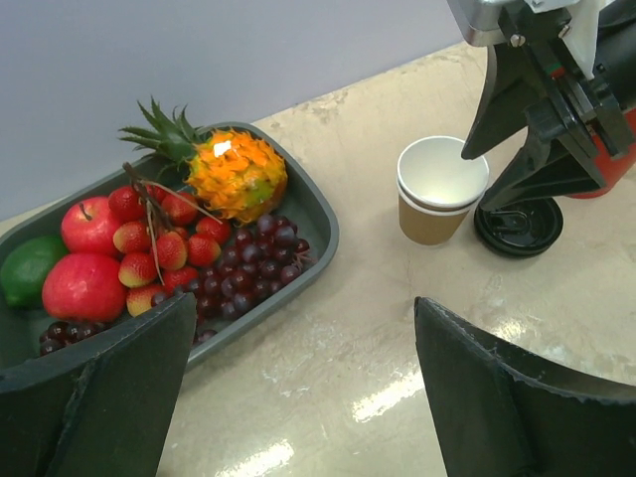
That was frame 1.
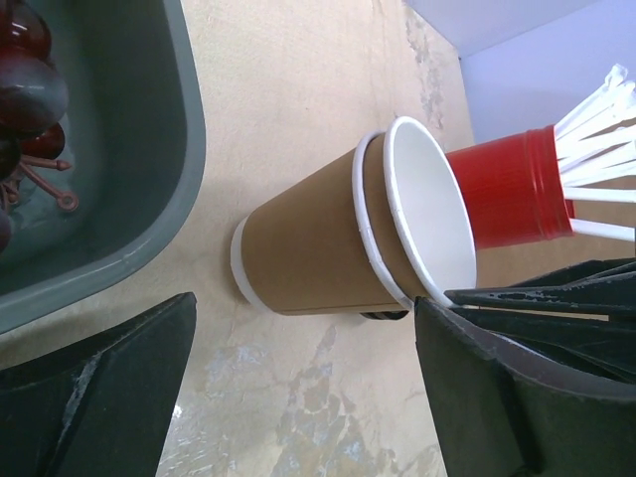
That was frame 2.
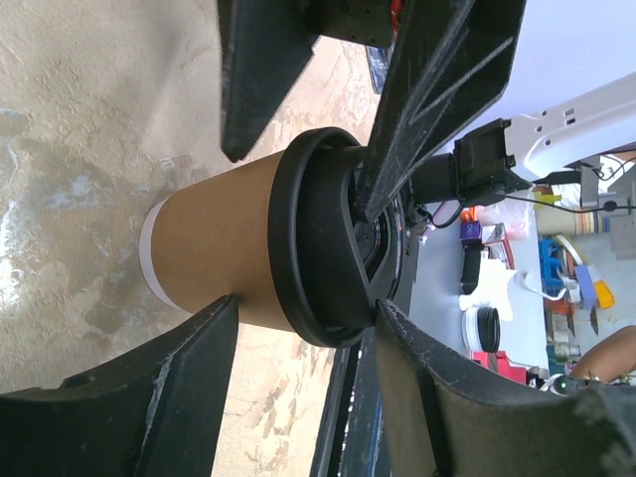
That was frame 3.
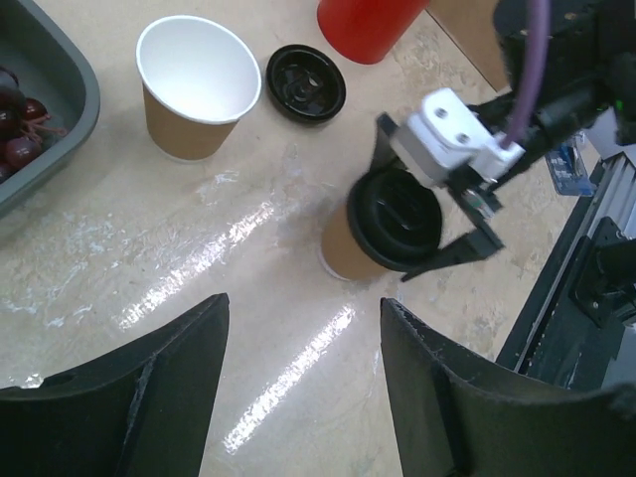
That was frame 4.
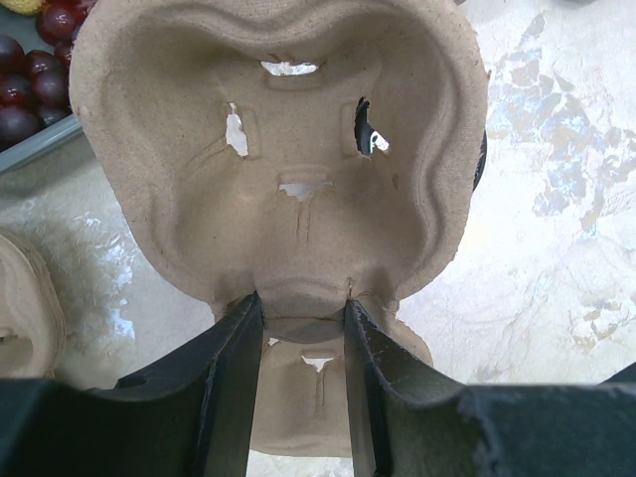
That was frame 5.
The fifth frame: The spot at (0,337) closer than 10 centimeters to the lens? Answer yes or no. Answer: no
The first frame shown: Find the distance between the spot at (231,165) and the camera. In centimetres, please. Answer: 40.6
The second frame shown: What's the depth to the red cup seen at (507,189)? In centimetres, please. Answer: 33.5
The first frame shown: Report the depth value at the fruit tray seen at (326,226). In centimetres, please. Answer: 42.4
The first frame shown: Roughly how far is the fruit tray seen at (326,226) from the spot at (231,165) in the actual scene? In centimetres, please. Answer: 11.9
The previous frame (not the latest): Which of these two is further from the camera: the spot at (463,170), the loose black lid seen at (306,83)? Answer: loose black lid seen at (306,83)
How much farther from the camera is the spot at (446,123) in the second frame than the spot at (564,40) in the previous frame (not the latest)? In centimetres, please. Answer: 37.2
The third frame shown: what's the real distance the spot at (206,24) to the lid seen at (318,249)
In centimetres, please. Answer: 18.1
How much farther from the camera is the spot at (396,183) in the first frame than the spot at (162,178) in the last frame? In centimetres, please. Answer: 39.4
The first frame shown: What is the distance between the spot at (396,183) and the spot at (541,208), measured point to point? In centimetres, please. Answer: 17.1
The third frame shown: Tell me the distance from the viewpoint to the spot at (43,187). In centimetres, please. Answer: 14.6
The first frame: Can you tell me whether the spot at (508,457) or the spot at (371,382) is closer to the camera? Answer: spot at (508,457)
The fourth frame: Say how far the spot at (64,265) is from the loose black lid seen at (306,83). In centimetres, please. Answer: 29.4
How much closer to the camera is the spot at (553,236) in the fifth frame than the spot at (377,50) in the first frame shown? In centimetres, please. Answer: 23.2
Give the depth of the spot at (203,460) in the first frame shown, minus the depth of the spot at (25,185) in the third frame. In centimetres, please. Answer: 21.7
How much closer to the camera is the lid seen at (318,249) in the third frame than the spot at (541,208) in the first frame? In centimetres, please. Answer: 31.0
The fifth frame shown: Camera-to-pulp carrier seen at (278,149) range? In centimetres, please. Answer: 13.5
